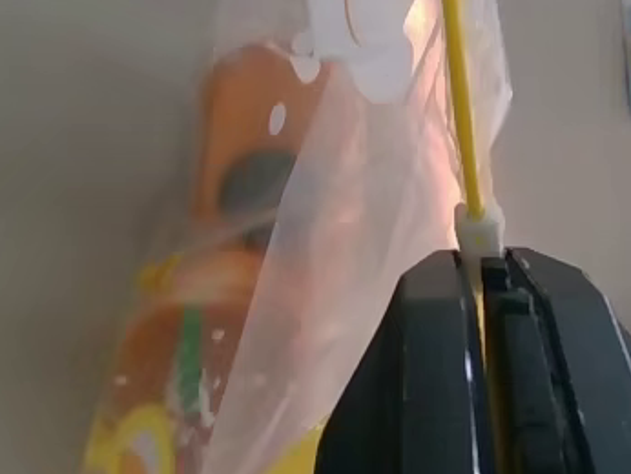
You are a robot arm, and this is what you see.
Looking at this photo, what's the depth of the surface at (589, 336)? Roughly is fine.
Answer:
From the lens, the surface at (589, 336) is about 67 mm away.
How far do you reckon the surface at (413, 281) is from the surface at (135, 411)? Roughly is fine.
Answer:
Straight-line distance, the surface at (413, 281) to the surface at (135, 411): 115 mm.
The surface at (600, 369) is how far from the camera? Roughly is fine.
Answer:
From the lens, the surface at (600, 369) is about 63 mm away.
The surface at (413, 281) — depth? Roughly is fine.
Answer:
The camera sees the surface at (413, 281) at a depth of 80 mm.
